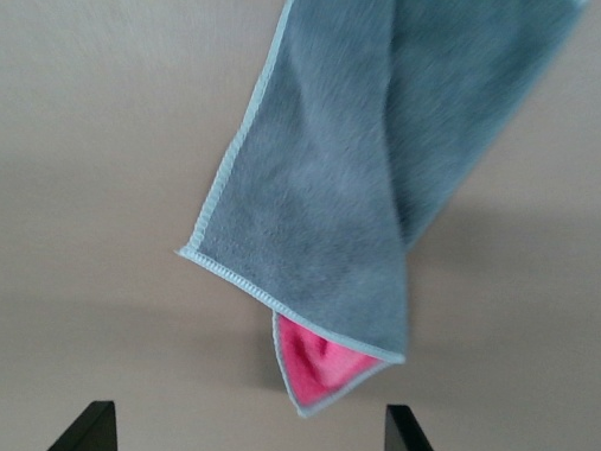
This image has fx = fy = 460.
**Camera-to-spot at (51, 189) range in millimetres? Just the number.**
238

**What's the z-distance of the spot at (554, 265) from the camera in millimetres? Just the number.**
244

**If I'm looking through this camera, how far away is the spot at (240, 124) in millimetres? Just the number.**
230

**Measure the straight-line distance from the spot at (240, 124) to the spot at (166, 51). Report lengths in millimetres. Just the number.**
48

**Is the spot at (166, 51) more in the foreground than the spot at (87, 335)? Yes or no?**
yes

